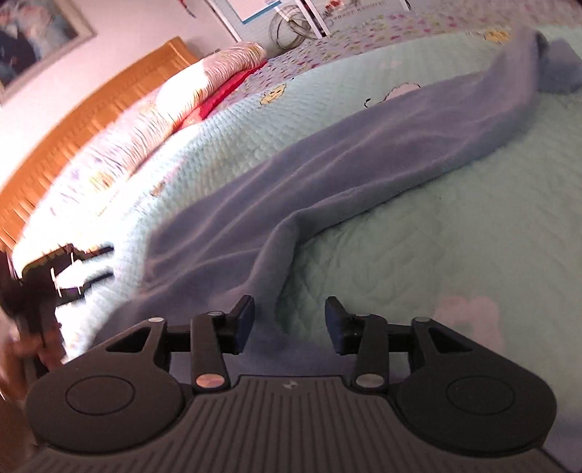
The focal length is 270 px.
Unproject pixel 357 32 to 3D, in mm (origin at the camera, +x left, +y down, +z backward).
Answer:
(-271, -873, -885)

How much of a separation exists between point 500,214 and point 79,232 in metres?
1.047

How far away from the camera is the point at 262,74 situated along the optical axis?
1.162 meters

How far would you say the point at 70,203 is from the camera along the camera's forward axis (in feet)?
2.282

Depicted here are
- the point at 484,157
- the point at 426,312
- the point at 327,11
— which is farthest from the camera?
the point at 327,11

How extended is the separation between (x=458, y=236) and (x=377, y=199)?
73mm

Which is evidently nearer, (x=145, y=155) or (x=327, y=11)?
(x=145, y=155)

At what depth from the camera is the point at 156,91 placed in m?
0.989

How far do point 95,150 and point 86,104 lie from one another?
1.739ft

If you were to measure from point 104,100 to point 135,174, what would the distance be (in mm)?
697

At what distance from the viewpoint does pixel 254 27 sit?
1871 mm

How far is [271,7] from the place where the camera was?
5.462 ft

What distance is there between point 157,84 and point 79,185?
3.039 ft

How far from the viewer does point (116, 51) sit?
115.9 cm

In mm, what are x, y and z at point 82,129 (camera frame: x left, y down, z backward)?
(1061, -546, -979)

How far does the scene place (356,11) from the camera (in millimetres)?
1515

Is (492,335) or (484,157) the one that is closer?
(492,335)

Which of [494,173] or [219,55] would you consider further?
[219,55]

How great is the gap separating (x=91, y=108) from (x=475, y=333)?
1.623 m

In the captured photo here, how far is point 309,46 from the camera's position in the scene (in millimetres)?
1123

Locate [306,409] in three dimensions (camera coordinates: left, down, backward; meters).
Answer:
(-0.003, 0.037, -0.050)

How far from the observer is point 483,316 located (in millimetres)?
140

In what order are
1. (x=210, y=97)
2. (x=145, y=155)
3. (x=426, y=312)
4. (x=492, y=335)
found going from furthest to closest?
(x=210, y=97) → (x=145, y=155) → (x=426, y=312) → (x=492, y=335)
